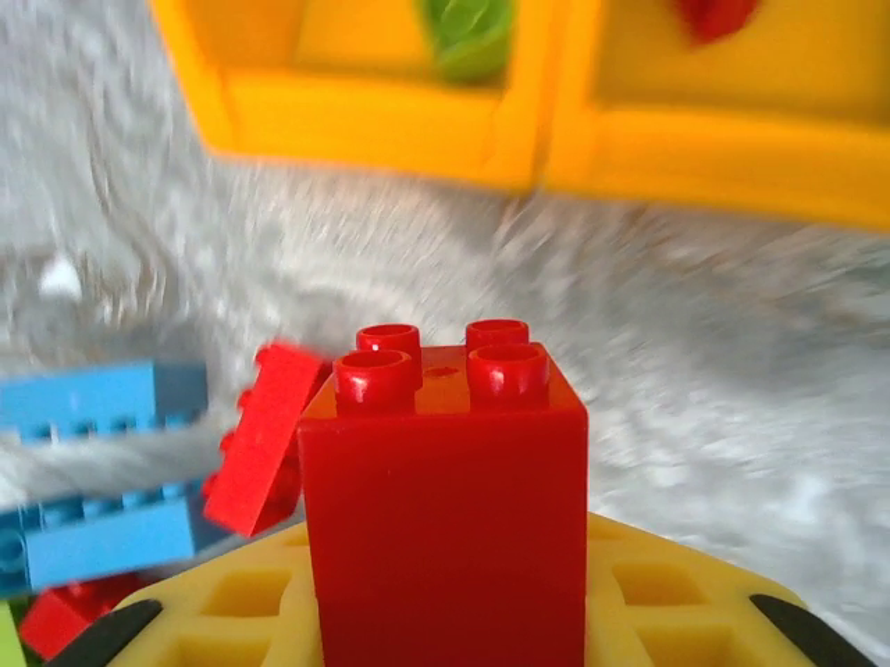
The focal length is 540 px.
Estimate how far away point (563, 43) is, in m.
0.141
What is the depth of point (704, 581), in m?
0.065
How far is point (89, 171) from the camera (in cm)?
23.6
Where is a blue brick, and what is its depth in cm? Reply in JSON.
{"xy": [143, 395], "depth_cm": 18.7}
